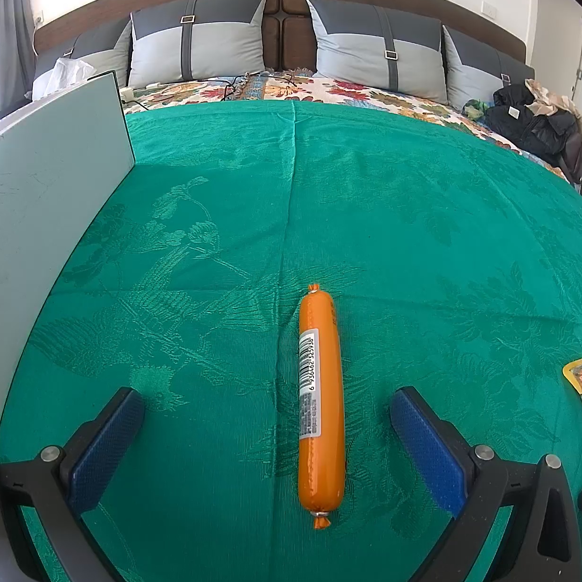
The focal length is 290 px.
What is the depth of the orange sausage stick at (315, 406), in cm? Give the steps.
Real span ≈ 1.5 cm
Edge pixels: (299, 406), (343, 406)
Span in the image = 343 - 299 = 44 px
Distance = focal length · real span / span in the image = 290 · 1.5 / 44 = 9.9 cm
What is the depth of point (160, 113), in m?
0.341
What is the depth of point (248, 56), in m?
0.776
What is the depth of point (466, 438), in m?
0.095
